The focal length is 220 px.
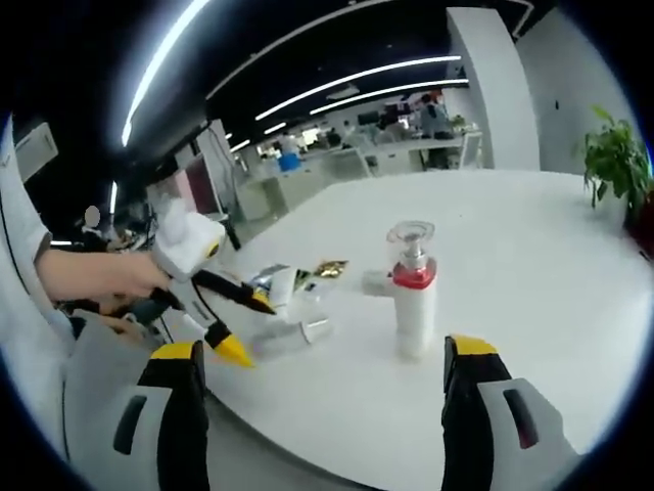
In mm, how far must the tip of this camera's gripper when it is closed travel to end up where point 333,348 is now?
183

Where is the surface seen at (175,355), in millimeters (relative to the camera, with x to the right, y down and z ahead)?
(-71, 52, 76)

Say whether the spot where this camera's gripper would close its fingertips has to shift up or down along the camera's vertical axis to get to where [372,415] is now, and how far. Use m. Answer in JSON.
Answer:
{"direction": "down", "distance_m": 0.131}

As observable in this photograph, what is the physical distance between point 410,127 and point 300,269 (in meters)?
4.67

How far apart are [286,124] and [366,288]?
5.36m

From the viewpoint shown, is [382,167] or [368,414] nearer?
[368,414]

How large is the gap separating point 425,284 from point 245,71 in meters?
4.26

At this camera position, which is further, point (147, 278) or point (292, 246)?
point (292, 246)

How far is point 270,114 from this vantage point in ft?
14.64

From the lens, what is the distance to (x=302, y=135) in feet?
15.87

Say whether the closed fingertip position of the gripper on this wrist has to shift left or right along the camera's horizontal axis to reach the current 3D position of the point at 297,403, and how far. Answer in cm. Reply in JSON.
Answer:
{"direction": "left", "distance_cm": 4.3}

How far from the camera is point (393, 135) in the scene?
3811 mm

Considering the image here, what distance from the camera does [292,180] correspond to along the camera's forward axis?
2.90 m

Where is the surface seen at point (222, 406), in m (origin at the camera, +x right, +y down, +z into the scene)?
(-0.147, 0.233, 0.224)

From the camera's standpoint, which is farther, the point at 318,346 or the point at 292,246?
the point at 292,246

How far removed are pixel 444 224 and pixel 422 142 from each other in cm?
264.4

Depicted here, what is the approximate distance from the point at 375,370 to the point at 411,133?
4673mm

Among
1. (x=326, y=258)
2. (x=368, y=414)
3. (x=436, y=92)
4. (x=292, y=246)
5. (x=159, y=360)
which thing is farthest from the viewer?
(x=436, y=92)

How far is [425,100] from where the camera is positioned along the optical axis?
3776 millimetres

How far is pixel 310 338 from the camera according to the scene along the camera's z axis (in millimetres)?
300

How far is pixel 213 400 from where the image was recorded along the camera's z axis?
235mm

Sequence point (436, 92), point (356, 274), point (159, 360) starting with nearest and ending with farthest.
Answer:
point (159, 360)
point (356, 274)
point (436, 92)

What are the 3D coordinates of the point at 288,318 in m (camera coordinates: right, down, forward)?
(-0.062, 0.129, 0.368)

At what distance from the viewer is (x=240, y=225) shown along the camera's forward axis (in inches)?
150.79

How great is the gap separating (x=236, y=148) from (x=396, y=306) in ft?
18.60

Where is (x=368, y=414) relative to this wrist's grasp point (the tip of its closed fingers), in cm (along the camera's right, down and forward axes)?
(3.8, 13.1, 5.4)

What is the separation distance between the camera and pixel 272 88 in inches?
140.53
